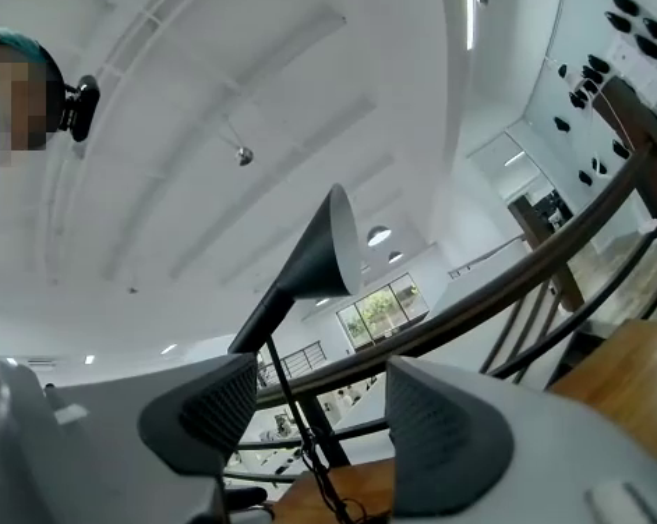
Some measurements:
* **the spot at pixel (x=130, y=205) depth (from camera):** 8.1 feet
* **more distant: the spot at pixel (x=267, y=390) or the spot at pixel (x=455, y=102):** The spot at pixel (x=455, y=102)
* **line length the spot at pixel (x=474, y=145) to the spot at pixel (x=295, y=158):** 10.6 feet
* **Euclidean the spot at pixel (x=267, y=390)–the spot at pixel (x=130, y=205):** 11.8 feet
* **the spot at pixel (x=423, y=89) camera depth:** 5.5 feet
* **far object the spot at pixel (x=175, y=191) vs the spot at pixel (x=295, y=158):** The spot at pixel (x=295, y=158)
